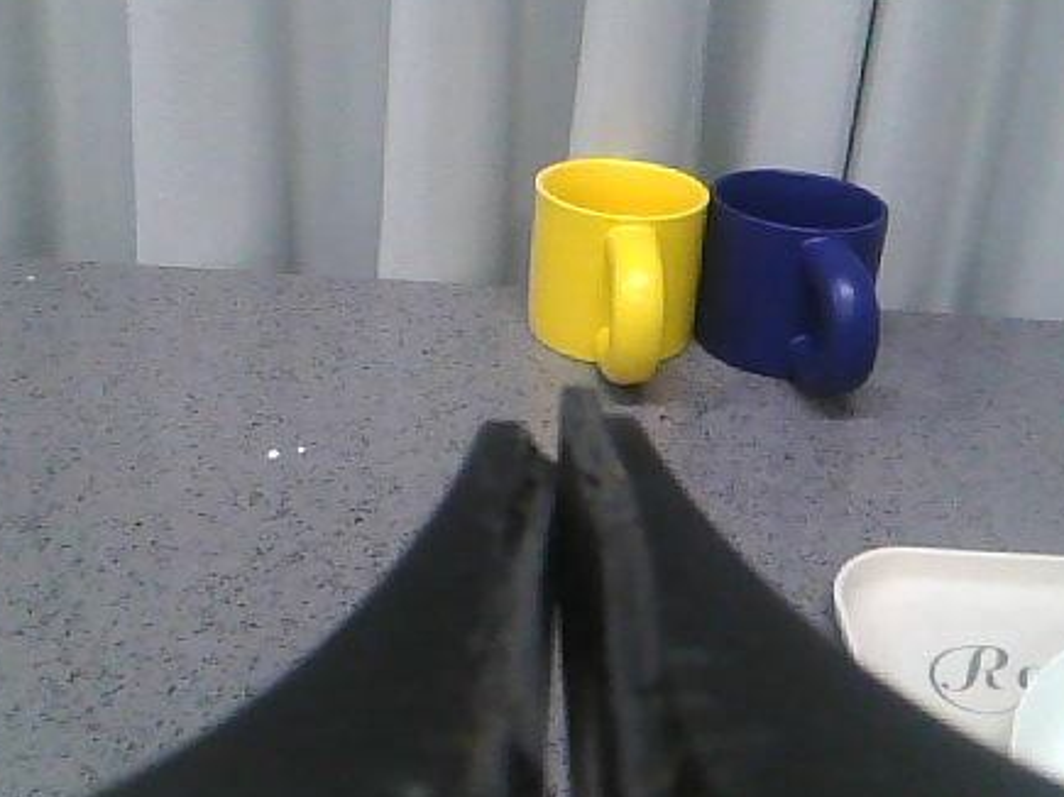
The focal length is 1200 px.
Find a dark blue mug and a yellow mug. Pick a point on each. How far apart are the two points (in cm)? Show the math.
Dark blue mug: pixel (791, 243), depth: about 57.1 cm
Yellow mug: pixel (617, 223), depth: about 57.2 cm
Gap in the image plane: about 8.3 cm
Depth gap = 57.2 - 57.1 = 0.1 cm
Straight-line distance = sqrt(gap in the image plane^2 + depth gap^2) = sqrt(8.3^2 + 0.1^2) = 8.3 cm
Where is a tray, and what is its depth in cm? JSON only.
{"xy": [955, 627], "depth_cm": 42.9}
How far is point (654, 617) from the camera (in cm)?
7.9
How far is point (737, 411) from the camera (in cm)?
56.7
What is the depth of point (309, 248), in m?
0.70
